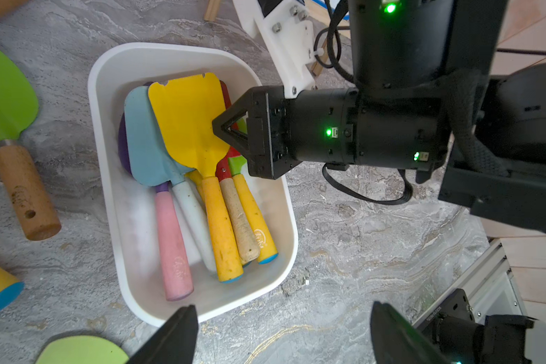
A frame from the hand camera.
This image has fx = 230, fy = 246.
<question>Teleop check — nudging the hand 25 cm forward, would it still be short of the storage box at (106,155)? (yes/no)</question>
<answer>no</answer>
<question>For the hand to aim right at the yellow shovel at (187,119), up or down according to its camera?</question>
<answer>up</answer>
<question>how far forward must the claw go to be level with the yellow shovel at (187,119)</question>
<answer>approx. 17.1 cm</answer>
<question>to point at the storage box at (106,155) how must the gripper move in left right and up down</question>
<answer>left: 14.5 cm and up: 1.9 cm</answer>
